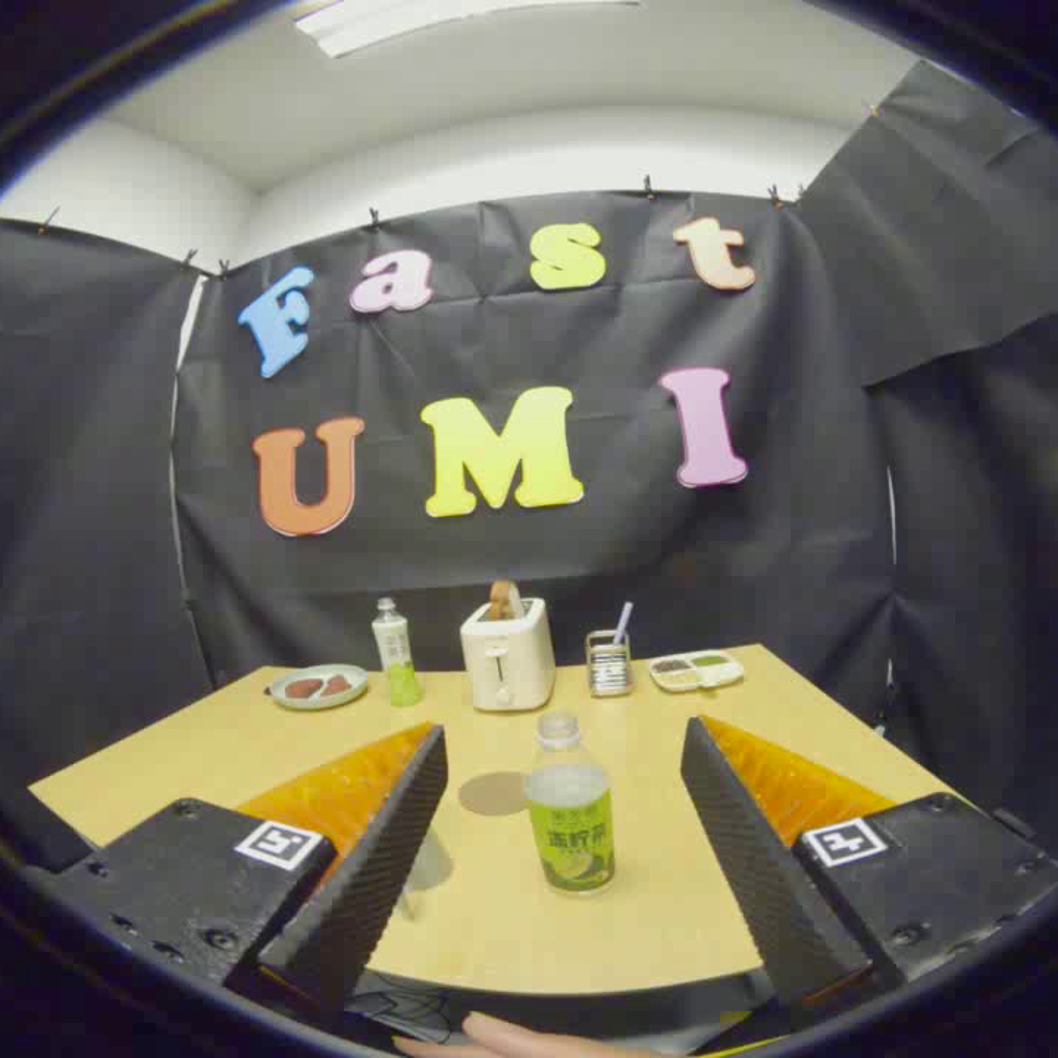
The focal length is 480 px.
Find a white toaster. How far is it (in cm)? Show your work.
Location: (507, 657)
Edges: (466, 662), (551, 651)
Apparent size = sqrt((551 - 466)**2 + (662 - 651)**2) = 86 px
Actual size ~ 13.0 cm
Depth = focal length * actual size / apparent size = 480 * 13.0 / 86 = 72.6 cm
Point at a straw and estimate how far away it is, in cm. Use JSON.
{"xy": [623, 622], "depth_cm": 82.8}
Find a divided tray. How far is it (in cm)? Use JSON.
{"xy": [695, 672], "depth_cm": 75.6}
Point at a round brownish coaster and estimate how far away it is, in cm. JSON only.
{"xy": [494, 794], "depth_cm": 45.1}
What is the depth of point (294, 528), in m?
0.982
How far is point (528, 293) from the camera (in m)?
0.995
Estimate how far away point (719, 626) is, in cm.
97.0
